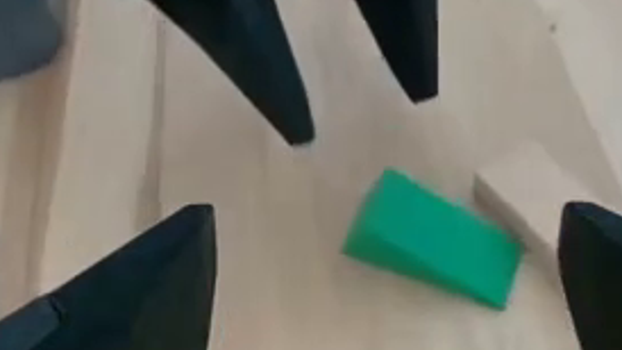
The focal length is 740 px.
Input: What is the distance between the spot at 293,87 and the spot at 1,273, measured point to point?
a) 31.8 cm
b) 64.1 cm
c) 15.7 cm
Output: c) 15.7 cm
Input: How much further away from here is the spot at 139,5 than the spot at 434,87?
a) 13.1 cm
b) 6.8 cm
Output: a) 13.1 cm
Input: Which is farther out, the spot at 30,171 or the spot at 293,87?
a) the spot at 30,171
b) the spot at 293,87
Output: a) the spot at 30,171
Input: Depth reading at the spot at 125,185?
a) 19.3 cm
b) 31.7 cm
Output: b) 31.7 cm
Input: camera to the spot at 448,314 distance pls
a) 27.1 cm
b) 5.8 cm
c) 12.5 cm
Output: a) 27.1 cm
